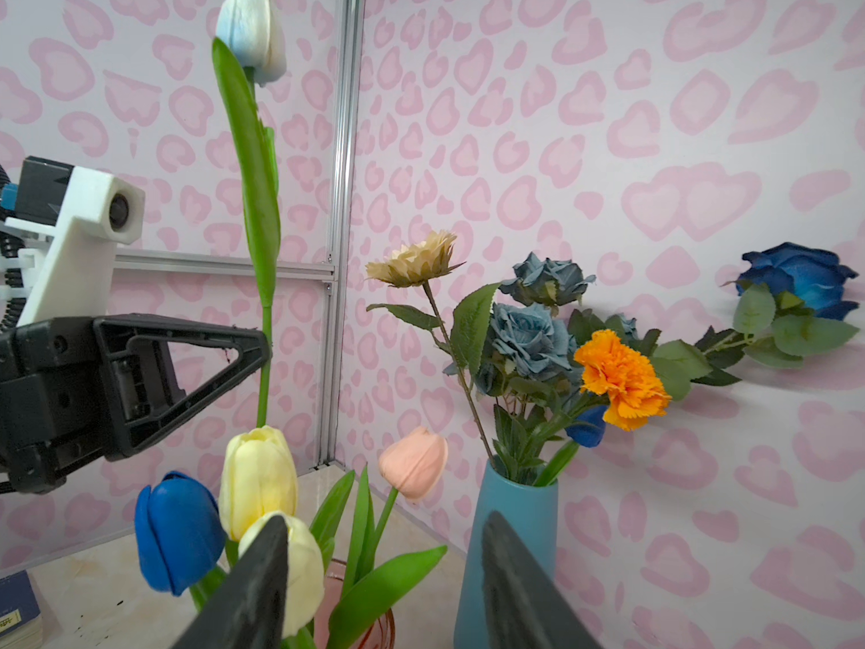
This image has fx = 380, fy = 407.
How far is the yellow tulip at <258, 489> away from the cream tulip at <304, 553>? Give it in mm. 31mm
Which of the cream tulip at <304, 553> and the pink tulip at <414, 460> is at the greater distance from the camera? The pink tulip
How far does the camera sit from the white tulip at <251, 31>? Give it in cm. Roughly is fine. 18cm
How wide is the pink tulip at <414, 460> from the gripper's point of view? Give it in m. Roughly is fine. 0.04m
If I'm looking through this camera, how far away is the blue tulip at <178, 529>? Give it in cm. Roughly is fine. 16cm
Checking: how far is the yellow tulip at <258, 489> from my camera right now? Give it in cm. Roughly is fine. 15cm
